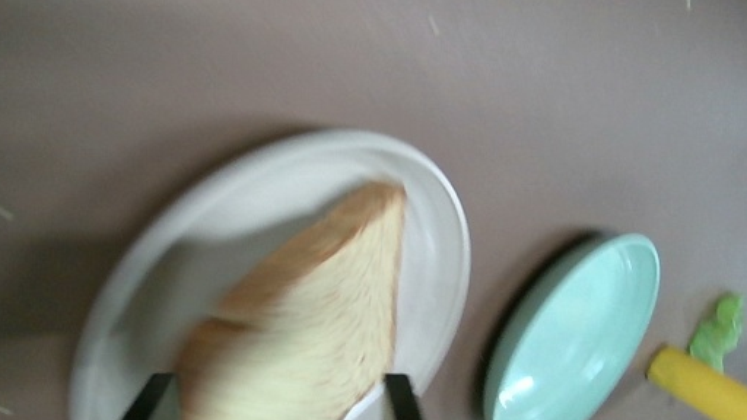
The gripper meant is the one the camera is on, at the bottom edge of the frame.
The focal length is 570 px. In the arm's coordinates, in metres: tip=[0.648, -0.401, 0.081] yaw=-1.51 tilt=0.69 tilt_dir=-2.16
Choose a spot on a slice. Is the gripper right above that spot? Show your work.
Slice: at (311, 328)
Going straight down, the gripper lands at: (181, 273)
Error right in the picture ≈ 0.037 m
Error up in the picture ≈ -0.021 m
Picture right, in the arm's axes = (cos(yaw), sin(yaw)) = (cos(-1.51), sin(-1.51)) = (0.061, -0.998)
Picture up, in the arm's axes = (-sin(yaw), cos(yaw)) = (0.998, 0.061)
Move = error right × picture right + error up × picture up = 0.037 × (0.061, -0.998) + (-0.021) × (0.998, 0.061) = (-0.019, -0.038) m
Target = tip + move = (0.648, -0.401) + (-0.019, -0.038) = (0.629, -0.439) m
Length of the move = √((-0.019)² + (-0.038)²) = 0.042 m
Lined up (within 0.02 m)? 0.042 ≥ 0.02, so no
